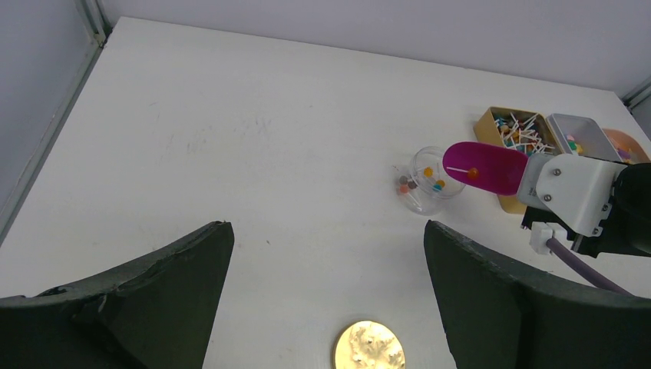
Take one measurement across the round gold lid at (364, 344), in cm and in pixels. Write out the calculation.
Actual span ≈ 7.6 cm
Edges: (335, 344), (400, 344)
Span in pixels = 400 − 335 = 65 px
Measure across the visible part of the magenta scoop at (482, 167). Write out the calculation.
Actual span ≈ 5.6 cm
Edges: (477, 187), (489, 145)
Span in pixels = √((489 − 477)² + (187 − 145)²) = 44 px
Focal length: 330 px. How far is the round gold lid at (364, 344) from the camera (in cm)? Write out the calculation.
Depth = focal length × actual span ÷ span in pixels = 330 × 7.6 ÷ 65 = 38.6 cm
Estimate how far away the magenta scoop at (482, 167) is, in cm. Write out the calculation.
Depth = focal length × actual span ÷ span in pixels = 330 × 5.6 ÷ 44 = 42.0 cm
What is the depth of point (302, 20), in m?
0.64
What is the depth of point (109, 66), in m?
0.54
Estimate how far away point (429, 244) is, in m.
0.14
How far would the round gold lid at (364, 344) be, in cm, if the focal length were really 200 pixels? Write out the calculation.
Depth = focal length × actual span ÷ span in pixels = 200 × 7.6 ÷ 65 = 23.4 cm
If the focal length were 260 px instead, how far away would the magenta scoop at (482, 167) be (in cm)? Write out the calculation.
Depth = focal length × actual span ÷ span in pixels = 260 × 5.6 ÷ 44 = 33.1 cm
